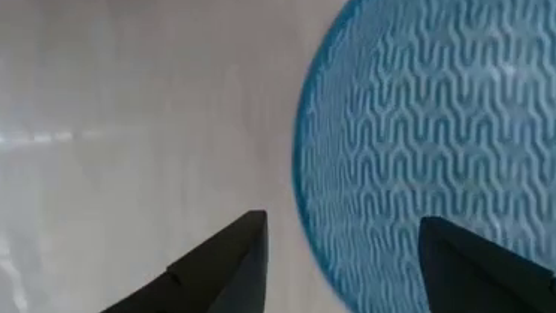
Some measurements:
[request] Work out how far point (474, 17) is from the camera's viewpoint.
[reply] approx. 16.9 cm
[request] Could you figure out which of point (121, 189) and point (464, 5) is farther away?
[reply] point (121, 189)
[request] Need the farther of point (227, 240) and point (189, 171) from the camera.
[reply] point (189, 171)
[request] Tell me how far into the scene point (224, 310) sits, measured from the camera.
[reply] approx. 7.1 cm
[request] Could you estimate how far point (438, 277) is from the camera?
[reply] approx. 9.3 cm
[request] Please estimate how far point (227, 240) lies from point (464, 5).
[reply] approx. 13.1 cm
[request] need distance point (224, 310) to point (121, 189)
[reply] approx. 15.5 cm
